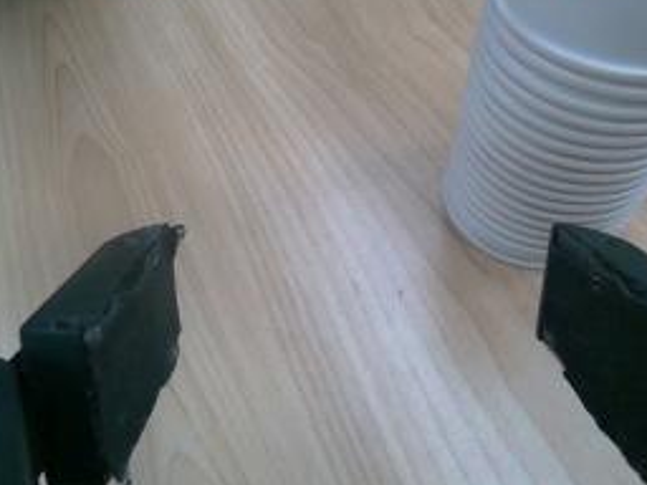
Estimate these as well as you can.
How far away from the viewer does the spot at pixel (350, 453) sit? Round it.
18 cm
How far away from the viewer does the spot at pixel (51, 418) sit? Round it.
7 cm
How far away from the viewer does the spot at pixel (420, 77) sit? Round it.
27 cm
How far away from the viewer does the spot at pixel (82, 359) sit? Round it.
6 cm
How far away from the viewer does the spot at pixel (29, 152) sit? Round it.
26 cm
How far away from the viewer does the spot at pixel (211, 61) sit? Round it.
29 cm
Estimate the distance from the camera to the spot at pixel (322, 337). Round it.
20 cm
